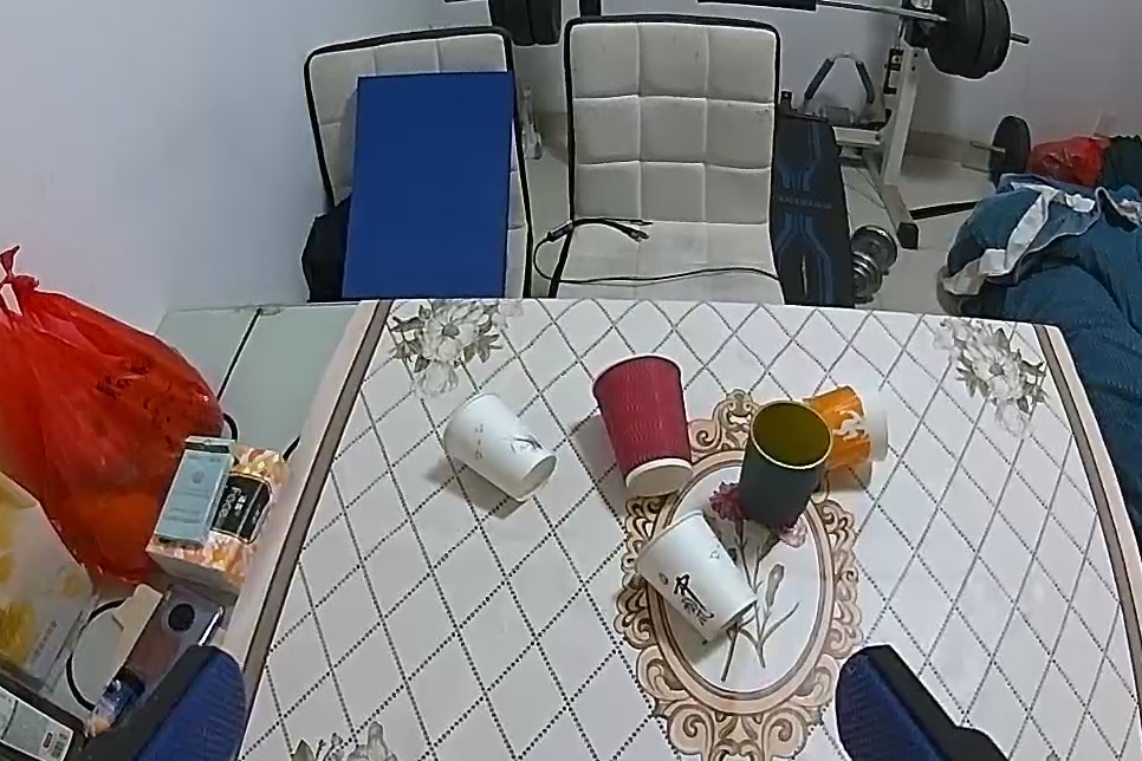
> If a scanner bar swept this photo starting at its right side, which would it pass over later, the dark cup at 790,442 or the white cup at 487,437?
The white cup
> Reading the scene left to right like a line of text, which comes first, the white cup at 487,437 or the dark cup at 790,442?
The white cup
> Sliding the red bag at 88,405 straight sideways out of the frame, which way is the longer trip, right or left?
Right
